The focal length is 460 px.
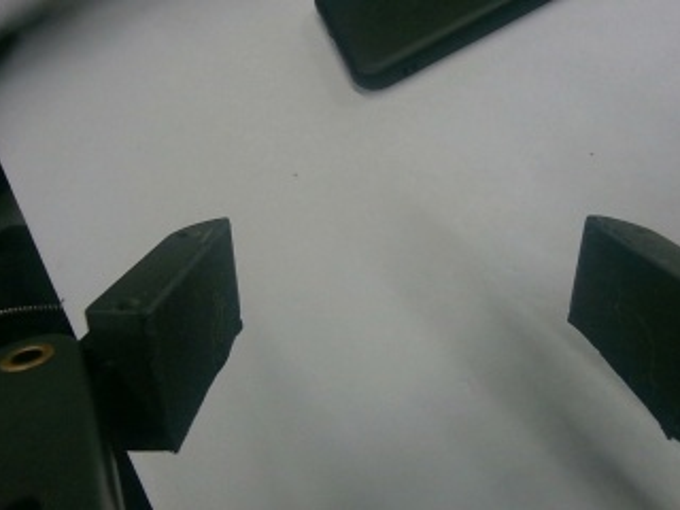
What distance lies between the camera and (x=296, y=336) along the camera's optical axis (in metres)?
0.163

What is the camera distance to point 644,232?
8.5 cm

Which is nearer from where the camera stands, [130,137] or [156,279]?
[156,279]

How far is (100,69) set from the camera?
0.947ft

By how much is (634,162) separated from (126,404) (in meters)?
0.155

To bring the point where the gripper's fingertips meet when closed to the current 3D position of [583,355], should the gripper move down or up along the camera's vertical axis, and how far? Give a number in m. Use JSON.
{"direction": "down", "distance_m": 0.022}

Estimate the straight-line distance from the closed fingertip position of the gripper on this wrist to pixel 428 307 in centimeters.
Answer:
4.1

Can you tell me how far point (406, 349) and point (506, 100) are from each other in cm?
10.1

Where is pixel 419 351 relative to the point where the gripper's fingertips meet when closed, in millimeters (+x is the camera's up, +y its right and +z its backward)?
(-24, 8, -33)

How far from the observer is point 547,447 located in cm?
12.0

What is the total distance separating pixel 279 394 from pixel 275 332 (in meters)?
0.022

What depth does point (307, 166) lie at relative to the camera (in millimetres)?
194

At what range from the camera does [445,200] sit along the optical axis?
0.536ft

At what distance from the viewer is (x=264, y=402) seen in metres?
0.158

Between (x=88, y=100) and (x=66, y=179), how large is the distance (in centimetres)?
5.6

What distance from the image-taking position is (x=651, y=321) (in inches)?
2.95

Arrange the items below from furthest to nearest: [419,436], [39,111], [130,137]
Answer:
[39,111], [130,137], [419,436]

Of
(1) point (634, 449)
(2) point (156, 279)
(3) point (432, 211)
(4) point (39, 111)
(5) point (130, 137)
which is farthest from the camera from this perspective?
(4) point (39, 111)

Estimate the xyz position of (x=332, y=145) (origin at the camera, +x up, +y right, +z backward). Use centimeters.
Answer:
(4.6, -0.3, -19.4)

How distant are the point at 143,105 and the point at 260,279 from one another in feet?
0.460

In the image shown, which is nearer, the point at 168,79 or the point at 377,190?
the point at 377,190

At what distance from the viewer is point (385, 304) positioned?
0.510 ft

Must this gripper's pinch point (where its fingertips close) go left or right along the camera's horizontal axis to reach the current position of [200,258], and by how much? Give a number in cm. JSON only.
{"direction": "left", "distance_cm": 4.2}

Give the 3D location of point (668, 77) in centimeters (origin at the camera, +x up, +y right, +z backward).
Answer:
(6.1, 11.4, -15.1)

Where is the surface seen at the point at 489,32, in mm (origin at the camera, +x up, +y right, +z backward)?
(93, 63, -188)

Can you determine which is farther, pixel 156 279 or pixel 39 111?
pixel 39 111
